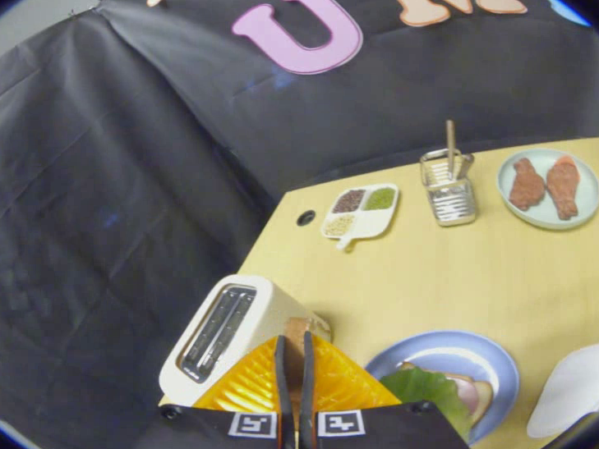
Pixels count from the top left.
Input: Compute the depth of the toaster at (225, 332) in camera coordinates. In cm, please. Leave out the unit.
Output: 28.1
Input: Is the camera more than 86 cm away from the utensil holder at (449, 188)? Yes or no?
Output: No.
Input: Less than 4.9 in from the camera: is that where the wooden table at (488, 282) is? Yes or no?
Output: No.
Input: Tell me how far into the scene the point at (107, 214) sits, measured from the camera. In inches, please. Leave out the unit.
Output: 25.5
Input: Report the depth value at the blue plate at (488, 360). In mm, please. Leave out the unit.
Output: 213
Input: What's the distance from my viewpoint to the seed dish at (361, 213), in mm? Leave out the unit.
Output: 553
